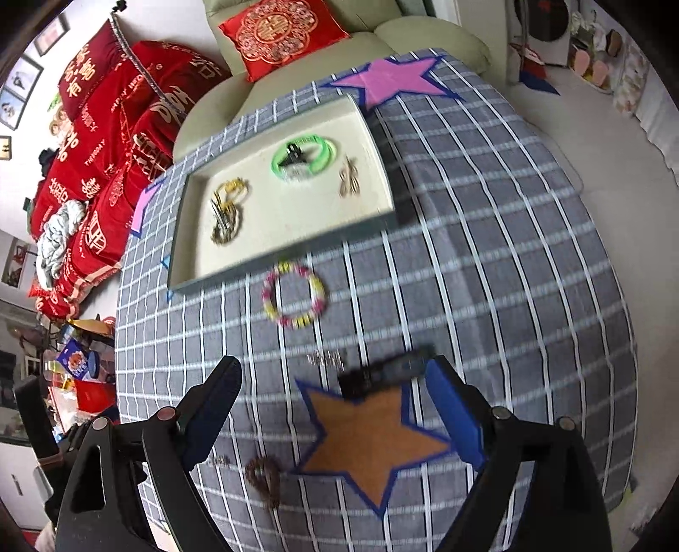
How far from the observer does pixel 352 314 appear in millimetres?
235

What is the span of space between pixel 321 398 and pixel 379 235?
0.162 meters

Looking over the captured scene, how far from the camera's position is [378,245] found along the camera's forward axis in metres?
0.243

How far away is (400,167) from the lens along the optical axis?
0.256m

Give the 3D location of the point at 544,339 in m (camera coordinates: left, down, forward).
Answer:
(-0.181, 0.043, 0.166)

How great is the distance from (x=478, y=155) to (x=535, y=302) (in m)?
0.170

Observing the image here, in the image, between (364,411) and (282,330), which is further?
(282,330)

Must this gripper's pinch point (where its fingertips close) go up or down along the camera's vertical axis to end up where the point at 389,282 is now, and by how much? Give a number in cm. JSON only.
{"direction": "up", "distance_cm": 4.4}

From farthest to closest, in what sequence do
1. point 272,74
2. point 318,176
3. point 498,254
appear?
point 272,74 → point 318,176 → point 498,254

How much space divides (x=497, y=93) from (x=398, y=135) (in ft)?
0.614

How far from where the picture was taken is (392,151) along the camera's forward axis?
266mm

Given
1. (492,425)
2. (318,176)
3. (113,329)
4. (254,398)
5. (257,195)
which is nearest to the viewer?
(492,425)

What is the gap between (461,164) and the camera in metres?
0.234

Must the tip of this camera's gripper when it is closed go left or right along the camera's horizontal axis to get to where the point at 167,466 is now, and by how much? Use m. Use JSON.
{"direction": "left", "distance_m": 0.046}

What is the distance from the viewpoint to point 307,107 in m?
0.350

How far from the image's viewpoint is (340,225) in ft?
0.729

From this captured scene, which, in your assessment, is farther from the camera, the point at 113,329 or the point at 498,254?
the point at 113,329

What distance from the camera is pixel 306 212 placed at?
28.1 centimetres

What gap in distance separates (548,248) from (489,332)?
4.14 inches

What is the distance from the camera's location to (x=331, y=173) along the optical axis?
28.5cm

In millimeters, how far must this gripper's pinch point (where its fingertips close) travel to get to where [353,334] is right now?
102

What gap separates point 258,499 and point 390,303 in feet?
0.847

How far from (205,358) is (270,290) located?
0.122 metres

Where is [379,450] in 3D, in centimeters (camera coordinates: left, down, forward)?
(-4.0, 13.8, 19.3)

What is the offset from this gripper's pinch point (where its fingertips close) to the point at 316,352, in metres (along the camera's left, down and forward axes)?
(0.016, 0.021, 0.108)

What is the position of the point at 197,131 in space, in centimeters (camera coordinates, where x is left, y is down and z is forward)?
(41.9, -49.0, 62.1)

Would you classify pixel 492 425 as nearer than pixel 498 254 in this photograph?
Yes
